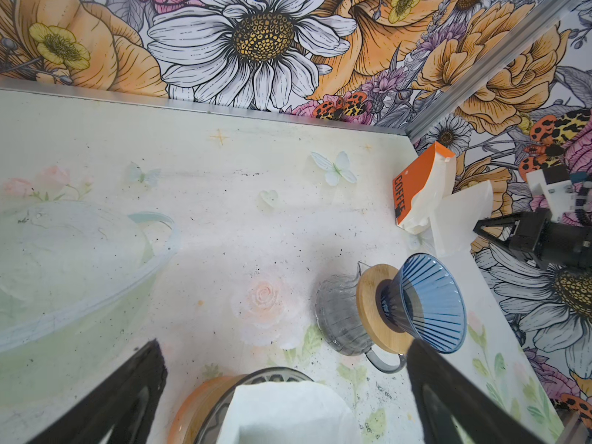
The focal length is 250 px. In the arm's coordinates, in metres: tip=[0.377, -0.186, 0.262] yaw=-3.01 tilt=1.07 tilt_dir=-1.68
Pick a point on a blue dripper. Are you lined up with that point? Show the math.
Blue dripper: at (429, 303)
Where the gripper would land, going straight down: (197, 372)
Error right in the picture ~ 0.248 m
Error up in the picture ~ 0.066 m
Picture right, in the arm's axes = (cos(yaw), sin(yaw)) = (cos(-3.01), sin(-3.01)) = (-0.991, -0.131)
Picture up, in the arm's axes = (-sin(yaw), cos(yaw)) = (0.131, -0.991)
Move = error right * picture right + error up * picture up = 0.248 * (-0.991, -0.131) + 0.066 * (0.131, -0.991) = (-0.237, -0.098) m
Target = tip + move = (0.377, -0.186) + (-0.237, -0.098) = (0.140, -0.284) m
Length of the move = sqrt((-0.237)**2 + (-0.098)**2) = 0.256 m
Lined up (within 0.02 m)? 0.256 >= 0.02, so no
